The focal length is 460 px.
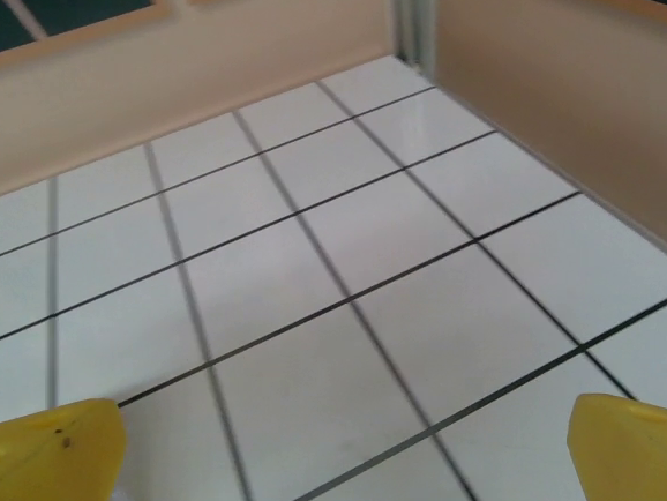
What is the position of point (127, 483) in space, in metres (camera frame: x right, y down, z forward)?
(-0.111, 0.126, 0.244)

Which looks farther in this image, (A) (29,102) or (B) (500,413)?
(A) (29,102)

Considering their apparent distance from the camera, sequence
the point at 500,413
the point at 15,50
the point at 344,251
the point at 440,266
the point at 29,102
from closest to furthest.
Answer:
the point at 500,413
the point at 440,266
the point at 344,251
the point at 15,50
the point at 29,102

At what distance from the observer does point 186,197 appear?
40.9 cm

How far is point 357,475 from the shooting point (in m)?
0.229

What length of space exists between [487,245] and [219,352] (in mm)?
195

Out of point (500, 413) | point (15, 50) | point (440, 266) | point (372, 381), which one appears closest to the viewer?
point (500, 413)

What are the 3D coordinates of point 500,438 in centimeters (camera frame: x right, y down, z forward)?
(8.5, 9.6, 23.1)

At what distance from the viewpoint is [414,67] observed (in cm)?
56.4

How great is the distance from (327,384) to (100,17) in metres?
0.405

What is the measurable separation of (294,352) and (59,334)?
0.577 ft

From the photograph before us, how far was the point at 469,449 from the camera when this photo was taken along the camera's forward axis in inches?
9.02

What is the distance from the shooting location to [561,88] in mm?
380

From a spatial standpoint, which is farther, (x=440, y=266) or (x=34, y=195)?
(x=34, y=195)

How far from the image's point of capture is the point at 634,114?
1.070 feet

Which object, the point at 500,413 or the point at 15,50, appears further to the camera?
the point at 15,50

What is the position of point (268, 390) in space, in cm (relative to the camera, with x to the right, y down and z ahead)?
(-3.9, 8.3, 26.9)

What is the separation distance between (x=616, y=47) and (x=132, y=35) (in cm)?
42.8

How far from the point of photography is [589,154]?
1.216 feet

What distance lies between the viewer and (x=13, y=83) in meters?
0.433

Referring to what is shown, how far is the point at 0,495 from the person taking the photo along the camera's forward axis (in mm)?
63

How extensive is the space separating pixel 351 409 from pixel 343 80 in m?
0.381

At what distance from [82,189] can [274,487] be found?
1.153ft
